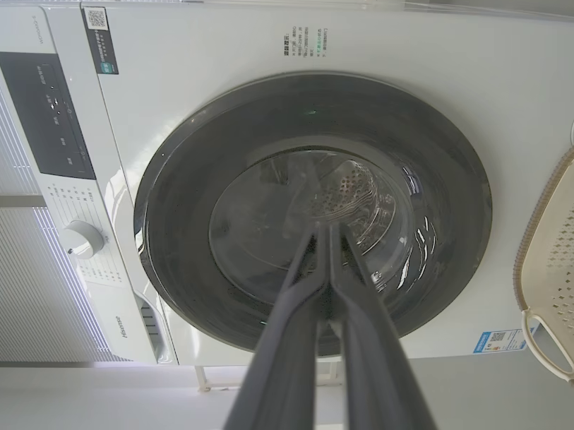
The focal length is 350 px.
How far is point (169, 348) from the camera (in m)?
0.627
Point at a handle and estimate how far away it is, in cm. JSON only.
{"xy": [569, 375], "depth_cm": 44.7}
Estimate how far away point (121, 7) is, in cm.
35.4
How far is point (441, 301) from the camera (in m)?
0.560
